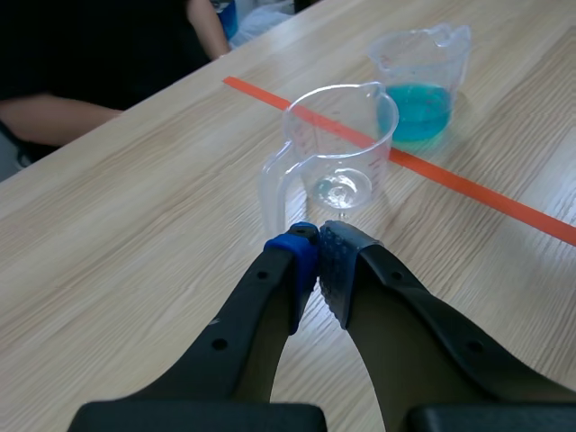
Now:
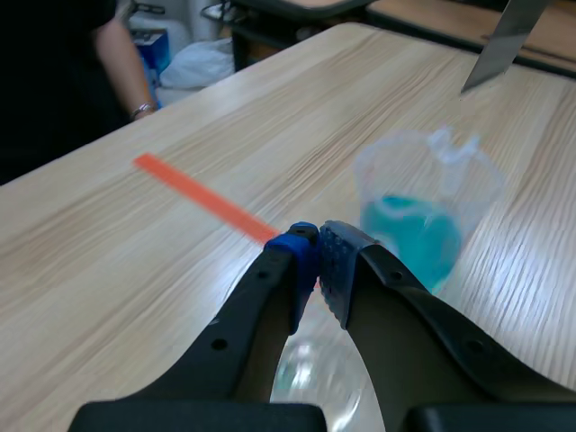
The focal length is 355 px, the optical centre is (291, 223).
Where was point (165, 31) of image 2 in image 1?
[232, 0]
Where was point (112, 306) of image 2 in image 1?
[218, 160]
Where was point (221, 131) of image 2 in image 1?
[284, 57]
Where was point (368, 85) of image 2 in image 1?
[406, 11]
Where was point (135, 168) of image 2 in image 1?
[223, 86]
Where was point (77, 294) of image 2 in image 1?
[196, 155]
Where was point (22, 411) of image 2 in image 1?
[176, 206]
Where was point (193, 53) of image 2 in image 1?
[258, 17]
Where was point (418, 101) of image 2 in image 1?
[450, 18]
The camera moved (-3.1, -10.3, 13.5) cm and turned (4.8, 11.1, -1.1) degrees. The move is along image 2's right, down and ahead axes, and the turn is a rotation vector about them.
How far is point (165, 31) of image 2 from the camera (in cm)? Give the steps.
Same point in image 1: (232, 0)
Lens distortion: small
Corrected for the turn = (232, 0) rotated by (-4.8, -11.1, 1.1) degrees = (167, 28)
Disparity in y = 28 - 31 = -3 px, too small to triangulate
Depth ~ 205.4 cm
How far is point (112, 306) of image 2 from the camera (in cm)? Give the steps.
Same point in image 1: (218, 160)
Lens distortion: small
Corrected for the turn = (218, 160) rotated by (-4.8, -11.1, 1.1) degrees = (145, 185)
Disparity in y = 185 - 306 = -121 px
Pixels from centre = 185 - 223 = -38 px
Depth = (focal length * move down - pixels from centre * move ahead) / disparity = (355 * (-10.3) - (-38) * 13.5) / (-121) = (-3656.5 - (-513)) / (-121) = -3143.5 / (-121) = 26.0 cm
